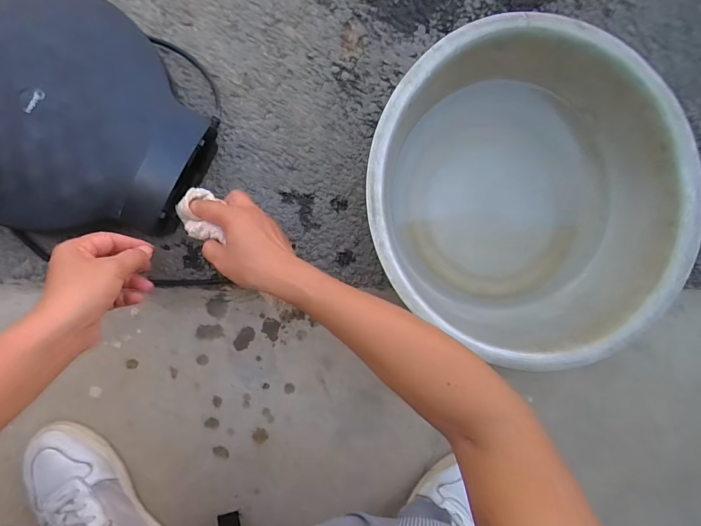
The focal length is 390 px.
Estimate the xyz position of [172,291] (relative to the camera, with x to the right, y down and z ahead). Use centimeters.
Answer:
(-21.5, 3.5, 46.5)

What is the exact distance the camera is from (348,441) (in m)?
0.49

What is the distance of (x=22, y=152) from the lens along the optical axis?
37.6cm

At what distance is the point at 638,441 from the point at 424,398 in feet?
1.61

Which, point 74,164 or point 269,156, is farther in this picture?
point 269,156

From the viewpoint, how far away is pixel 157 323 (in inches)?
18.16

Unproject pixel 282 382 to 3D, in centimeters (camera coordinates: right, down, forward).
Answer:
(-8.5, 14.9, 48.2)

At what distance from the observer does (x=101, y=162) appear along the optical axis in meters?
0.39

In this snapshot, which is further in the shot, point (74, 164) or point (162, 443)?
point (162, 443)

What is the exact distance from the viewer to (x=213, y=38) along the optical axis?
0.47 metres

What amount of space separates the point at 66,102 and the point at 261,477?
1.544 feet

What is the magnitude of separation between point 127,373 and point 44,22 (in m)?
0.38

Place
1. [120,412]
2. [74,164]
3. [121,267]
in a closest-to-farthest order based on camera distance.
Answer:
1. [121,267]
2. [74,164]
3. [120,412]

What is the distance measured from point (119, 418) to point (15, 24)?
0.43m

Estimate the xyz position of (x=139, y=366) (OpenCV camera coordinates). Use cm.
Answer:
(-25.2, 12.3, 45.8)

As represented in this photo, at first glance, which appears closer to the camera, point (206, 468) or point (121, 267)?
point (121, 267)

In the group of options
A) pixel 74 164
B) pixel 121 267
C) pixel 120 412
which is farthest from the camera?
pixel 120 412

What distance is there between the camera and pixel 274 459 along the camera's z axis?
1.575 feet

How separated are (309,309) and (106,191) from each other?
0.24 meters

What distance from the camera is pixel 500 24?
399 millimetres

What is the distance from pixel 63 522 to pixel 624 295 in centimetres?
63.5

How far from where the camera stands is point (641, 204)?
1.468 feet

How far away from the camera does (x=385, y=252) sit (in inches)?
14.88
